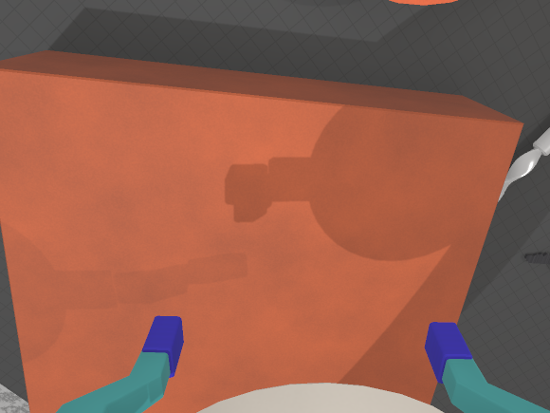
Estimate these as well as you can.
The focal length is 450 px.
Question: In this picture, how far from the camera is the box near (231,226)?
Answer: 209 millimetres or so.

Question: In this picture, how far from the camera is pixel (383,371)?
Answer: 250 millimetres or so.

Question: In this picture, how far from the camera is pixel (51,39)?
Answer: 233 millimetres or so.

Question: In this picture, how far from the camera is pixel (83,334)?
Answer: 231 millimetres or so.

Question: In this picture, how far from the camera is pixel (536,318)?
Answer: 323 millimetres or so.

